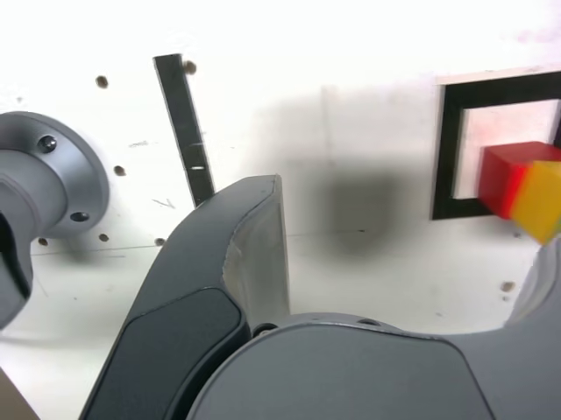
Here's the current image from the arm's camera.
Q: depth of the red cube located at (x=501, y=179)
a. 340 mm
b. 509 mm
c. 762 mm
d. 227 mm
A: d. 227 mm
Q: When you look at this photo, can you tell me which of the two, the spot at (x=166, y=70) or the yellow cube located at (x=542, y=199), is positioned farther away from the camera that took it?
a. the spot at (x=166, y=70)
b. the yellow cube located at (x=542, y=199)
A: a. the spot at (x=166, y=70)
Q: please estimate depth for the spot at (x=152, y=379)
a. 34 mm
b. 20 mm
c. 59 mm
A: c. 59 mm
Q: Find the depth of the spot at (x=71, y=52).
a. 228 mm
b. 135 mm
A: a. 228 mm
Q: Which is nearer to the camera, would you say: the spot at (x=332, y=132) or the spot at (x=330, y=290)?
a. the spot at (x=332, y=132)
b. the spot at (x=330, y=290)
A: a. the spot at (x=332, y=132)
